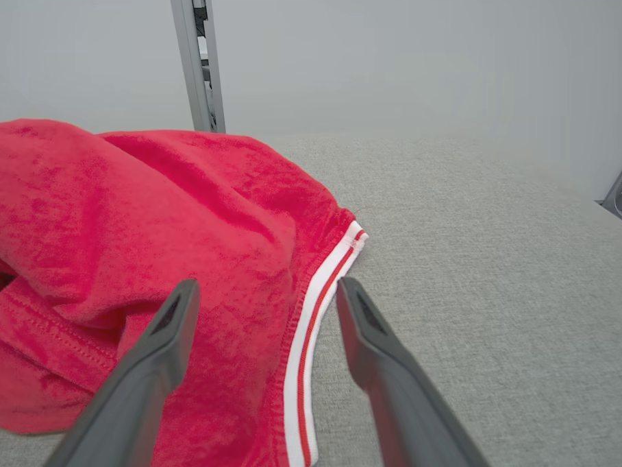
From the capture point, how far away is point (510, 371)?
18.0 centimetres

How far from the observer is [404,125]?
2.014ft

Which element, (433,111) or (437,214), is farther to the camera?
(433,111)

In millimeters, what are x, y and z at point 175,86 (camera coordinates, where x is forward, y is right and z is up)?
(507, -216, 236)

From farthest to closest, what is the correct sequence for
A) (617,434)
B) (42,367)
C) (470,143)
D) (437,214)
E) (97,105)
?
(97,105), (470,143), (437,214), (617,434), (42,367)

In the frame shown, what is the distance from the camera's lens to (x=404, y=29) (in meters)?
0.53

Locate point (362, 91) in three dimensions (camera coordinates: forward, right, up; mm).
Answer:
(565, 83, 233)

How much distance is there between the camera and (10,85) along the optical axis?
0.46m

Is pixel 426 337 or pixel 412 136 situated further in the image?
pixel 412 136

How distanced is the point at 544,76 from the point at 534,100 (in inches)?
1.60

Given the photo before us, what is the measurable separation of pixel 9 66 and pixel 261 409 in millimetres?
637

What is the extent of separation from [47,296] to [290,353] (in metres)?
0.11

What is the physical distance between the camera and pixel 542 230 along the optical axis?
10.80 inches

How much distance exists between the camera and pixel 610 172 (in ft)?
2.52

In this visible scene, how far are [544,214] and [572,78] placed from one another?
50.1 centimetres

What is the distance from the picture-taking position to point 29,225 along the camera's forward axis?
117 millimetres

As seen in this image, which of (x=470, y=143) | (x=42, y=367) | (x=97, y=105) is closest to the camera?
(x=42, y=367)

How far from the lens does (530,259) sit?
0.25 meters

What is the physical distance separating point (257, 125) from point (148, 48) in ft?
0.67

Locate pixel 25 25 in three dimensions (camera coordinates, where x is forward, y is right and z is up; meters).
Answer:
(0.425, -0.419, 0.310)

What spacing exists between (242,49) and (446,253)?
1.436 ft

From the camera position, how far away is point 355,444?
14.7cm

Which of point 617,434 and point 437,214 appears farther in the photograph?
point 437,214
